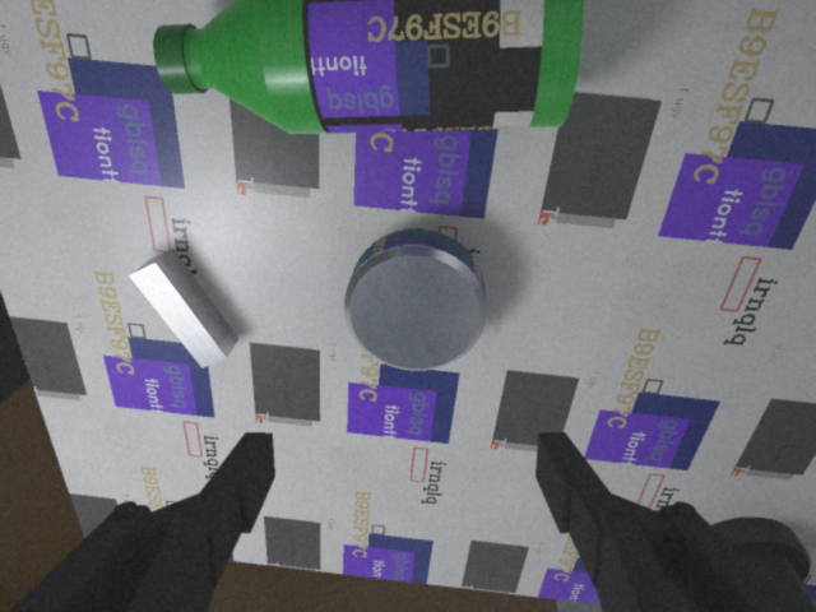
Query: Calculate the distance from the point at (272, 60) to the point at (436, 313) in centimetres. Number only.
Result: 15.7
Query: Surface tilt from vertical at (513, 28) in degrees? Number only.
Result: 77
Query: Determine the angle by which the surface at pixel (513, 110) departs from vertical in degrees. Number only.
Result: 48
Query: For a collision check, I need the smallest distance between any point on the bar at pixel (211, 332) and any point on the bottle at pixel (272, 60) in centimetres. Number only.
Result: 10.6
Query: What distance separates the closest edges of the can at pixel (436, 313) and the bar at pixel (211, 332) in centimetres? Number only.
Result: 9.0
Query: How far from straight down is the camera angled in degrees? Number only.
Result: 29
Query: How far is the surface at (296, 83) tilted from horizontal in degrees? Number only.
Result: 15
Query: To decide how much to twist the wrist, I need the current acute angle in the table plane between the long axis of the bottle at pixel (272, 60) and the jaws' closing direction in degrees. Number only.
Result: 3
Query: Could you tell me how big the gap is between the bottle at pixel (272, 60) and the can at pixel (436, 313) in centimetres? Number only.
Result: 6.3
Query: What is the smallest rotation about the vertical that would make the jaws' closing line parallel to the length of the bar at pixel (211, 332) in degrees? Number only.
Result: 64
